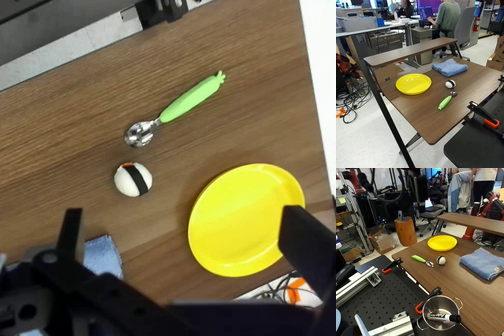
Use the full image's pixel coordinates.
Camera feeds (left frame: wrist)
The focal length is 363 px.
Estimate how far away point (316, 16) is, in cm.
117.1
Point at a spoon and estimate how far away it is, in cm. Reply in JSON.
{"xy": [175, 109], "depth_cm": 45.3}
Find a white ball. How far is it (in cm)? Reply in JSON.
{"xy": [134, 179], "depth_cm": 45.3}
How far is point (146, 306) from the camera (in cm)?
8.5
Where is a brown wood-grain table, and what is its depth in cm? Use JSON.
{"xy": [11, 163], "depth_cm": 45.1}
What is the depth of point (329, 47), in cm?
121.6
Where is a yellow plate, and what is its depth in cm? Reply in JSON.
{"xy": [242, 218], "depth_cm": 54.0}
